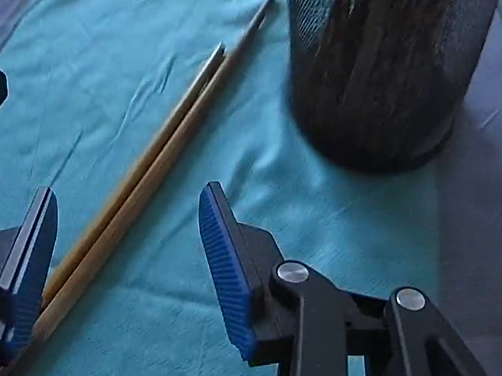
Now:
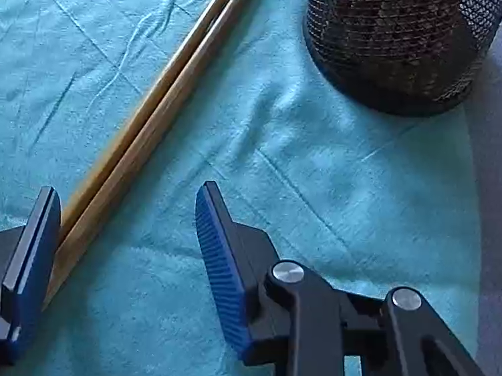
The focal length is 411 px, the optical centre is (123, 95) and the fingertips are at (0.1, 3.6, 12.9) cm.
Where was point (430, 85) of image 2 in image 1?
[399, 146]
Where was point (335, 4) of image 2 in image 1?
[310, 75]
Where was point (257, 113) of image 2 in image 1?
[238, 172]
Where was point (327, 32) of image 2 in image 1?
[303, 98]
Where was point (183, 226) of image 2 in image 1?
[168, 270]
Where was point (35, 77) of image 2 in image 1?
[46, 135]
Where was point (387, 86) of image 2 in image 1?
[358, 146]
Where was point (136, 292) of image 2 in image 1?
[125, 326]
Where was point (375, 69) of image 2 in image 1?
[347, 131]
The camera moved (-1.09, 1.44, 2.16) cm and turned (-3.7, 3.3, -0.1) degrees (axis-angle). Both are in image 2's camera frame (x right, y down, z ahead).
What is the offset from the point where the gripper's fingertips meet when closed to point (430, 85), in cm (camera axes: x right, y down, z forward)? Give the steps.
Match in image 1: (399, 146)
Lens distortion: too large to triangulate
Estimated depth ≈ 11.0 cm
Right of the camera ≈ 10.4 cm
Down from the camera ≈ -0.3 cm
From the fingertips = (right, down, depth) − fingertips = (10.4, -0.3, 11.0) − (0.1, 3.6, 12.9) = (10.3, -3.9, -1.9) cm
Between the fingers? no
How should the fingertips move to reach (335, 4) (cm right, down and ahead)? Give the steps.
Match in image 1: (310, 75)
Lens distortion: too large to triangulate
Estimated depth ≈ 12.2 cm
Right of the camera ≈ 7.1 cm
Down from the camera ≈ -3.1 cm
From the fingertips = (right, down, depth) − fingertips = (7.1, -3.1, 12.2) − (0.1, 3.6, 12.9) = (7.0, -6.7, -0.7) cm
Between the fingers? no
